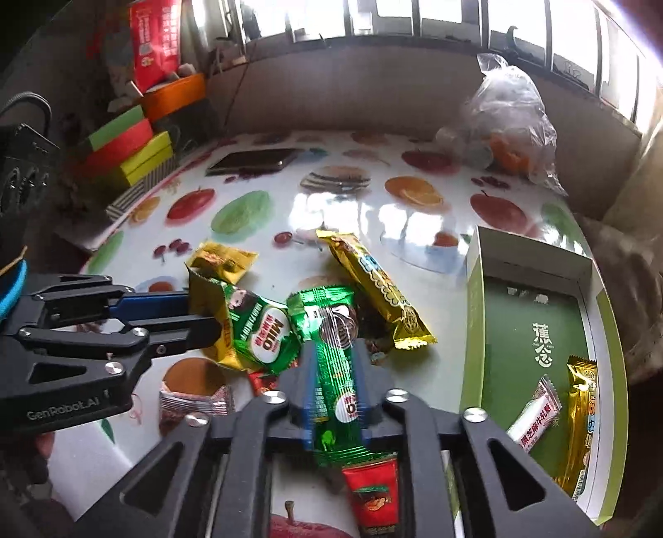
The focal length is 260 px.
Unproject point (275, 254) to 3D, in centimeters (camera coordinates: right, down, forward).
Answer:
(-5.4, -2.6, 24.4)

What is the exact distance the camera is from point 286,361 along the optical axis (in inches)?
6.45

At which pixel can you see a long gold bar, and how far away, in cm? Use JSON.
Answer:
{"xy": [373, 285], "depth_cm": 18.2}

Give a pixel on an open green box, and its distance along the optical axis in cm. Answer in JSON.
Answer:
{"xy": [534, 331], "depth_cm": 15.7}

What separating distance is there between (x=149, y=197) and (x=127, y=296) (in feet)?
1.35

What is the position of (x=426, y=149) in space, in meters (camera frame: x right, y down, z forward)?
(0.171, -0.236, 0.388)

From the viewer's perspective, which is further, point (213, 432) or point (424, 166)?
point (424, 166)

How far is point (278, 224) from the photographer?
275mm

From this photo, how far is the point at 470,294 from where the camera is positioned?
183 millimetres

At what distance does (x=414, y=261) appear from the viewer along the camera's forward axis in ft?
0.72

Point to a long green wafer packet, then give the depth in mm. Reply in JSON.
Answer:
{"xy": [331, 355], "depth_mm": 148}

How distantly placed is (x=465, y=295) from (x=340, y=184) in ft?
0.70

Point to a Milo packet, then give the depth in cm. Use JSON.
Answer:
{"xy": [265, 335], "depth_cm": 17.5}

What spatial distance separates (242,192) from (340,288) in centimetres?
23.9

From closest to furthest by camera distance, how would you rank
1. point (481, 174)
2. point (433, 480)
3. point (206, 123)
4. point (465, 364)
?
point (433, 480) < point (465, 364) < point (481, 174) < point (206, 123)

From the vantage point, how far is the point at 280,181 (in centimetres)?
34.1

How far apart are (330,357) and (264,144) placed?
1.589ft

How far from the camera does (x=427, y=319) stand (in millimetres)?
182

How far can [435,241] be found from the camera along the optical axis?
0.770 ft

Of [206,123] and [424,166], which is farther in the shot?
[206,123]

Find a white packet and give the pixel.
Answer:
(534, 418)

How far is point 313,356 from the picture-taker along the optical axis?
0.354 feet
